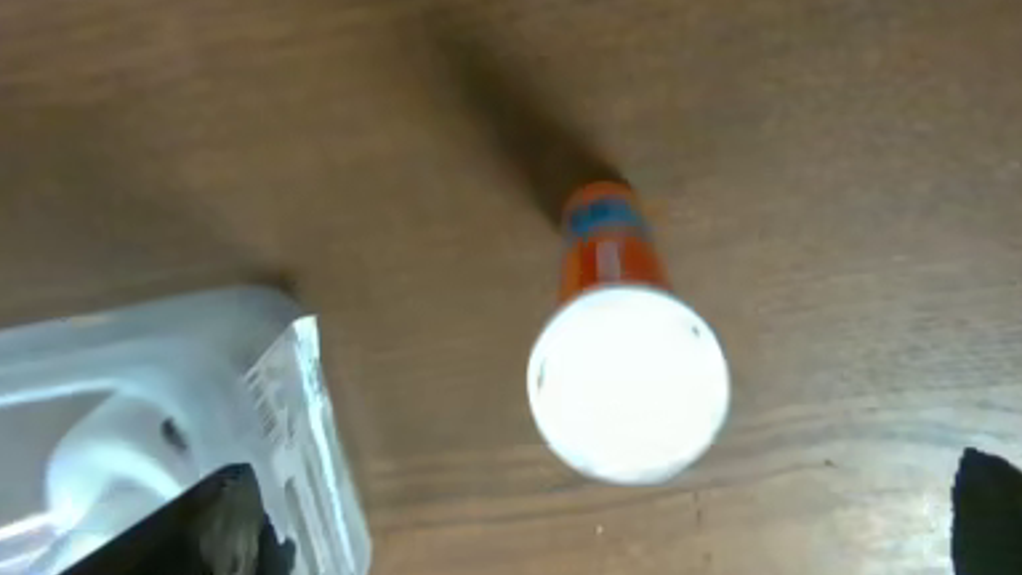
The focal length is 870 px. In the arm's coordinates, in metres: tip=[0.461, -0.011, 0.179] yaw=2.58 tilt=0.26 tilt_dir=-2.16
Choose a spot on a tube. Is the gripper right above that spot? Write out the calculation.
Tube: pixel (629, 374)
Spot straight below the gripper: (573, 352)
Offset right in the image ≈ 0.010 m
Offset up in the image ≈ -0.004 m
Image right, in the arm's axes = (cos(yaw), sin(yaw)) = (cos(2.58), sin(2.58)) = (-0.846, 0.533)
Image up, in the arm's axes = (-sin(yaw), cos(yaw)) = (-0.533, -0.846)
Move = offset right * image right + offset up * image up = 0.010 * (-0.846, 0.533) + (-0.004) * (-0.533, -0.846) = (-0.006, 0.009) m
New position = tip + move = (0.461, -0.011) + (-0.006, 0.009) = (0.455, -0.002) m
Distance to move = sqrt((-0.006)^2 + 0.009^2) = 0.011 m
Lined up (within 0.02 m)? 0.011 < 0.02, so yes
